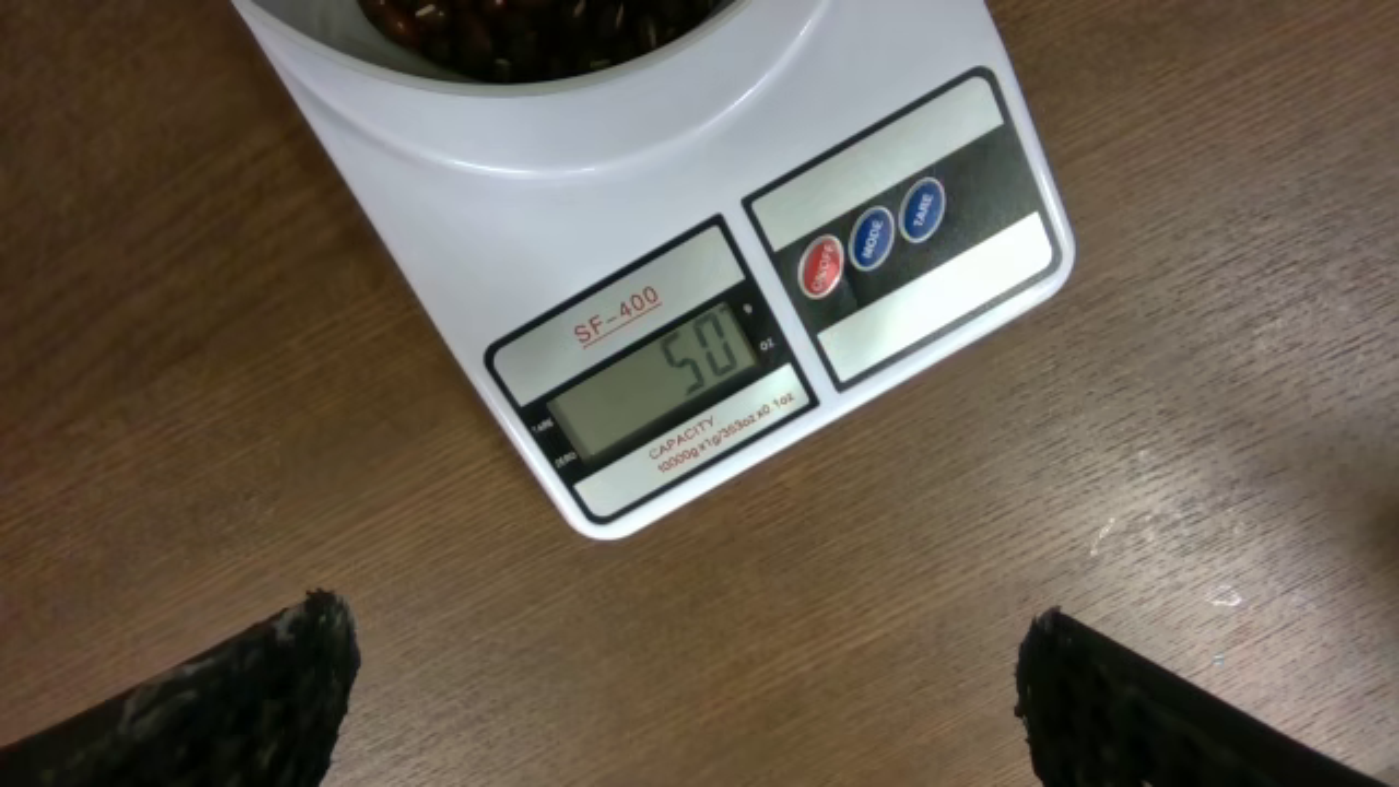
the display len: 51 mm
width across the display: 17 mm
camera range to the display: 183 mm
lens-to-scale distance: 181 mm
